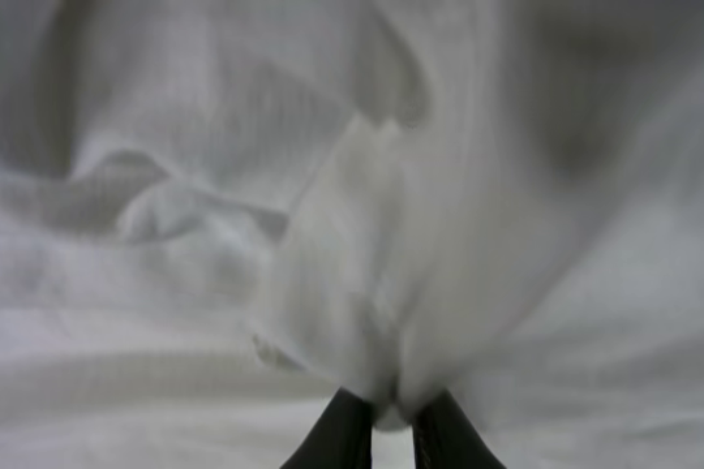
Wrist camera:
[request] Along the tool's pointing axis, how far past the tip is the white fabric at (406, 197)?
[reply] Approximately 0.9 cm.
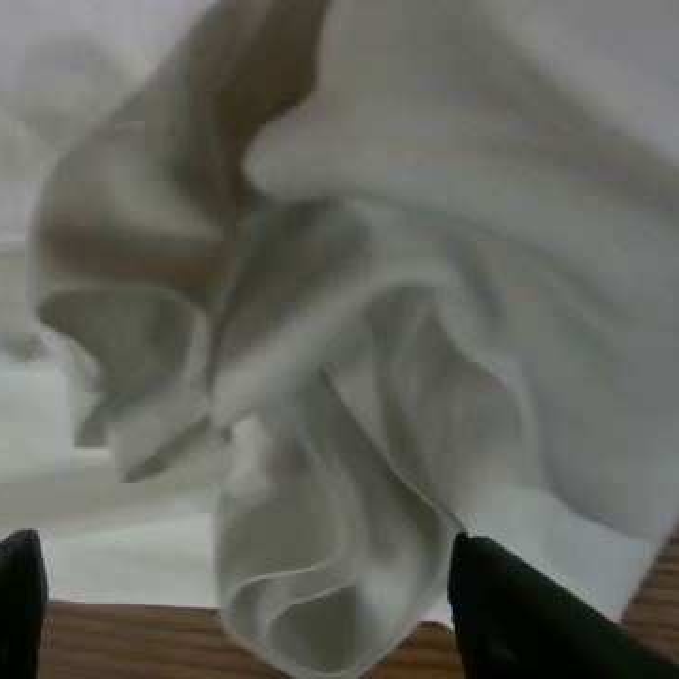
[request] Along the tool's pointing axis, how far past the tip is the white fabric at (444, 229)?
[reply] Approximately 4.1 cm.
